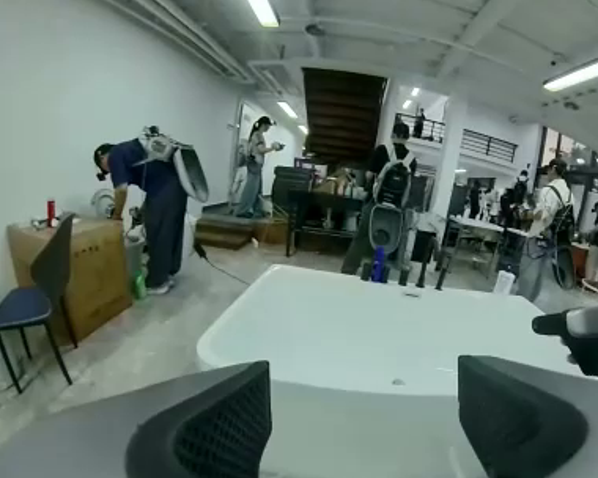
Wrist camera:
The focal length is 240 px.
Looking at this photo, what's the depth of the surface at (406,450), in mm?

The depth is 525 mm.

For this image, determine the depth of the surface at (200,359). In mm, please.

The depth is 603 mm.

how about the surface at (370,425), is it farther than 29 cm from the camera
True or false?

true

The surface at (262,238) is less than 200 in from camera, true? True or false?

true

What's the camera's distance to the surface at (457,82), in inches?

Around 97.2 in.

